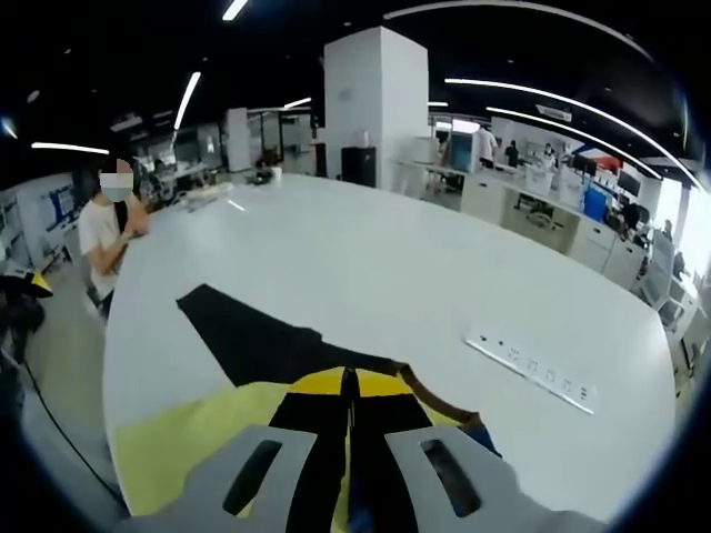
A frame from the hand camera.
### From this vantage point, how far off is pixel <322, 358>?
Roughly 12.4 in.

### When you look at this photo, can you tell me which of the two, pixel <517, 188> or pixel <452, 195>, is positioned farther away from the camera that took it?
Pixel <452, 195> is further.

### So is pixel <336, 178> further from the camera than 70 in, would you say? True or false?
true

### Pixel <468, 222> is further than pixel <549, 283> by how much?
Roughly 12.7 in.

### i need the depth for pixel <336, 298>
Its depth is about 17.0 in.

